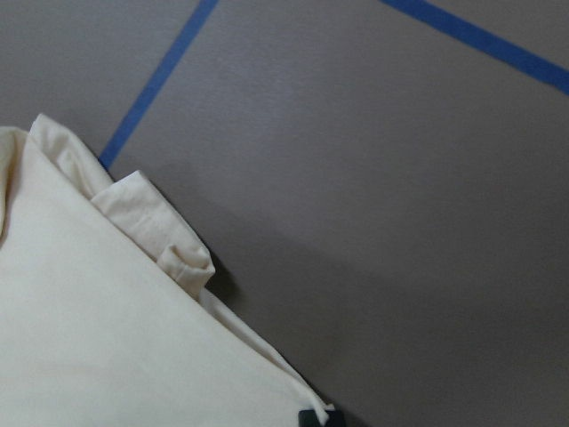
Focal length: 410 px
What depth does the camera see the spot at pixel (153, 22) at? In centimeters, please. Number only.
24.5

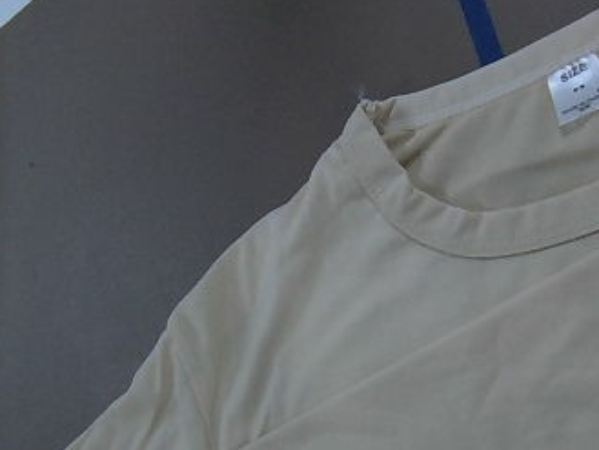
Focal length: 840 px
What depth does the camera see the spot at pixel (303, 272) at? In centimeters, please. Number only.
36.2

